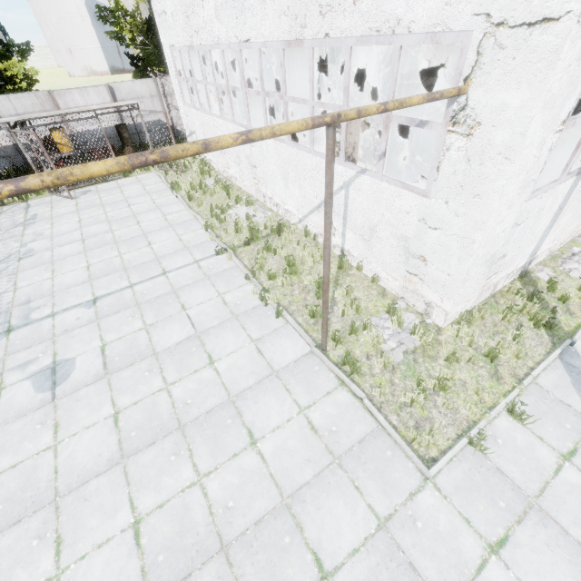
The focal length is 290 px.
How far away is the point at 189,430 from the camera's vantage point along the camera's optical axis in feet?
17.3

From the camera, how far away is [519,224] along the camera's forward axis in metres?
5.84

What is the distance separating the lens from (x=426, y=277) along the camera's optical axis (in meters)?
6.55

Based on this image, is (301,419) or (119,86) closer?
(301,419)

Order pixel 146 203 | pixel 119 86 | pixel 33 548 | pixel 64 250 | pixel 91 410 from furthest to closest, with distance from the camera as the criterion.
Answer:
pixel 119 86
pixel 146 203
pixel 64 250
pixel 91 410
pixel 33 548

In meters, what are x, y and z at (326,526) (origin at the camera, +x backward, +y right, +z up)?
(-4.14, 0.51, -3.37)

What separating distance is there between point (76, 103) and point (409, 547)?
24162 mm

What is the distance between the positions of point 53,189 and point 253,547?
666 inches

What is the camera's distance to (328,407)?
5.46 m

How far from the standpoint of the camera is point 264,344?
6637 millimetres

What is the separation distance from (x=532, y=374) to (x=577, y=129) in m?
20.6

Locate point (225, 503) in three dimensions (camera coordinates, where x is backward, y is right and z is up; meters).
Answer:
(-4.42, -0.99, -3.24)

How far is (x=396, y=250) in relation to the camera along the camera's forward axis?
6992mm

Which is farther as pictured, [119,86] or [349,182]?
[119,86]

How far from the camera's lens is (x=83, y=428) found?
5.41m

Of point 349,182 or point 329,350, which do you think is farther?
point 349,182

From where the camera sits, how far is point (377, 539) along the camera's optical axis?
4.01 m

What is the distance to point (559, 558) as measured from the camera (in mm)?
3768

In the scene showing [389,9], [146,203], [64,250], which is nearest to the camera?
[389,9]

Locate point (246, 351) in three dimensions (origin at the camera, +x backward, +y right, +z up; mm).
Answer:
(-6480, -982, -1367)

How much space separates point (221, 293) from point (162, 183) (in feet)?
32.0

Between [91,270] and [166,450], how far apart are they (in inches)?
270

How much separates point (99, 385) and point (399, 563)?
6118mm
